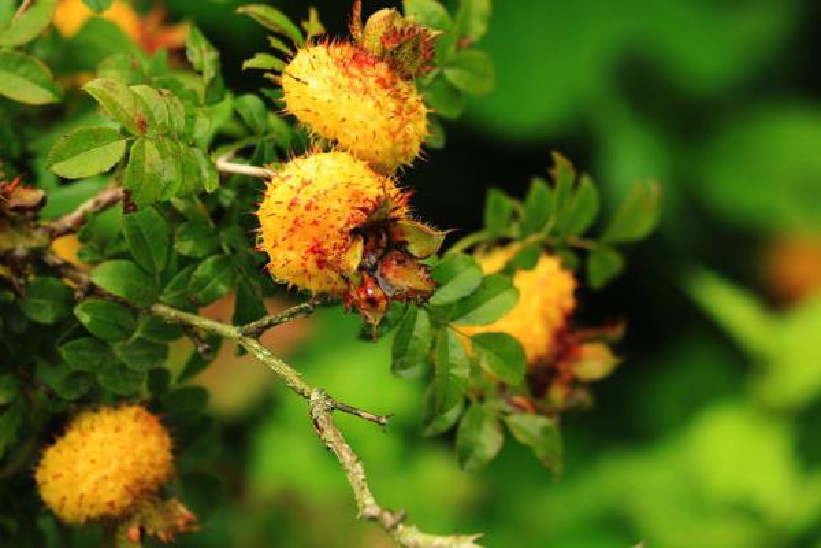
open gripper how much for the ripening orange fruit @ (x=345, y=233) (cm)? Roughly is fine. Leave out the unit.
3
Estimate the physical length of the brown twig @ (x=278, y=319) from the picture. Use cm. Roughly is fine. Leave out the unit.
2
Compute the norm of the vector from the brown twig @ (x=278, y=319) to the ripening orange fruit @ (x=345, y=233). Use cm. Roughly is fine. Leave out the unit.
3
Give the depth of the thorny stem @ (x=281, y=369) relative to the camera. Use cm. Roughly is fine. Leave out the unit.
44
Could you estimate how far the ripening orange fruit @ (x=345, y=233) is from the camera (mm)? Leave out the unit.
437
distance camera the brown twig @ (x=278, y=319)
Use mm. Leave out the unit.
448
